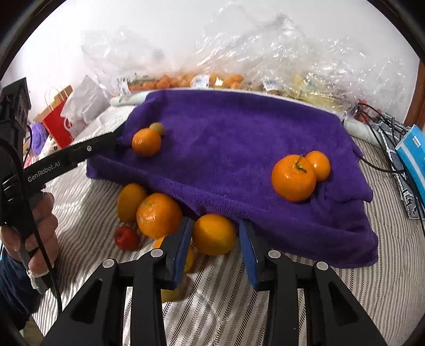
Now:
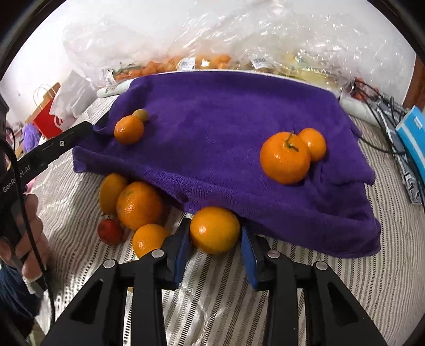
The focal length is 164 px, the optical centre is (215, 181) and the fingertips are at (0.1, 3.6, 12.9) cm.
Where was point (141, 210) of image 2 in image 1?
[163, 221]
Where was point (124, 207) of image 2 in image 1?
[145, 217]
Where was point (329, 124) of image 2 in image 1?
[332, 145]
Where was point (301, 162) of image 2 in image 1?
[309, 182]
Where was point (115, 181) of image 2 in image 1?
[133, 191]
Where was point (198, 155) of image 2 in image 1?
[212, 171]
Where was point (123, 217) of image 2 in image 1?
[144, 226]
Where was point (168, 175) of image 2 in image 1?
[187, 188]
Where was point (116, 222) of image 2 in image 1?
[133, 229]
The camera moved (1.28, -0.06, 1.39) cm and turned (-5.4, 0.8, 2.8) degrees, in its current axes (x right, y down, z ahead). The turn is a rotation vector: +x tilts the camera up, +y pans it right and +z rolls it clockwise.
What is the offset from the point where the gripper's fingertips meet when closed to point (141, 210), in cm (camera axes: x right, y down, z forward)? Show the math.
Match in image 1: (163, 221)
Lens distortion: too large to triangulate
Depth by eye ~ 11.2 cm
Right of the camera ~ -5.5 cm
Down from the camera ~ 2.2 cm
From the fingertips = (right, down, depth) - fingertips = (-5.5, 2.2, 11.2) - (0.1, 3.6, 12.9) = (-5.6, -1.4, -1.7) cm
Between the fingers? no
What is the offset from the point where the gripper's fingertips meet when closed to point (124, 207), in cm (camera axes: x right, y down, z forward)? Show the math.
Match in image 1: (145, 217)
Lens distortion: too large to triangulate
Depth by eye ~ 11.4 cm
Right of the camera ~ -7.2 cm
Down from the camera ~ 2.1 cm
From the fingertips = (right, down, depth) - fingertips = (-7.2, 2.1, 11.4) - (0.1, 3.6, 12.9) = (-7.3, -1.5, -1.5) cm
Between the fingers? no
